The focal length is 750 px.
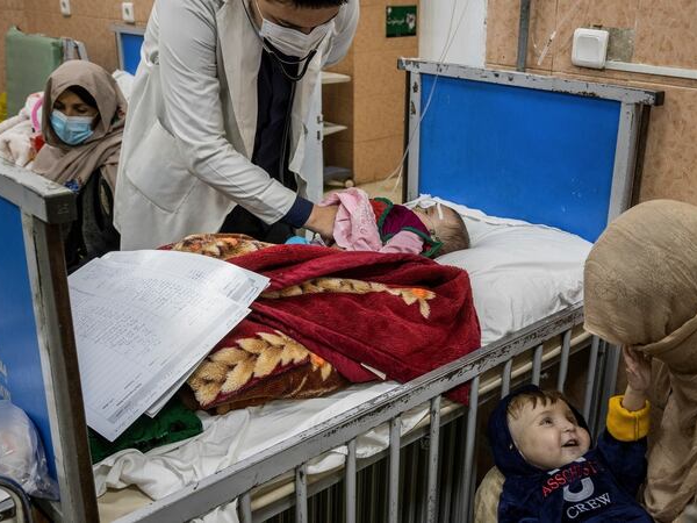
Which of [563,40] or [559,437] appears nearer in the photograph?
[559,437]

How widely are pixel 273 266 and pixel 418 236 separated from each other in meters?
0.53

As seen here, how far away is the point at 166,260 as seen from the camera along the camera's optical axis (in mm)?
1547

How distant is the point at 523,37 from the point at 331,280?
1.02m

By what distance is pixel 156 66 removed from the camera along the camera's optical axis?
2088 mm

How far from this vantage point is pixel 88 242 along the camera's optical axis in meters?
2.73

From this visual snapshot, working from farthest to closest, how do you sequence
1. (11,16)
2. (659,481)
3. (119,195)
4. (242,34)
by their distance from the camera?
(11,16), (119,195), (242,34), (659,481)

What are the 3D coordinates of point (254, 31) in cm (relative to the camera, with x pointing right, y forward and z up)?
(-23, 190, 57)

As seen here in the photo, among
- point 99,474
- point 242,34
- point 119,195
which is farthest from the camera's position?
point 119,195

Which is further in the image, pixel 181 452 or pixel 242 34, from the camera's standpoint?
pixel 242 34

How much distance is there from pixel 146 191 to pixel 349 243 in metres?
0.63

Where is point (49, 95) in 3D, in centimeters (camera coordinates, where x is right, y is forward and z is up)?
(-114, 291, 63)

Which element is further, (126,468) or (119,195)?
(119,195)

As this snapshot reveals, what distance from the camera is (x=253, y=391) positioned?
1.36 m

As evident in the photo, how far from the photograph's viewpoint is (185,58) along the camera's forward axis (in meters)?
1.87

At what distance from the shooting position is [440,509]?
1.85 metres

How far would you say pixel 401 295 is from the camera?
1.60m

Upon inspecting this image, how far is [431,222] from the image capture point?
211cm

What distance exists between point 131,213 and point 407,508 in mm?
1124

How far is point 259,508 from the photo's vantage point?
4.12ft

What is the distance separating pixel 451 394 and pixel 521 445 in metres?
0.20

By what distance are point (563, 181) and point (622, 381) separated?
0.60 meters

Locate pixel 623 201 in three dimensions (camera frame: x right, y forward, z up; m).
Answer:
(0.72, 1.96, 0.16)
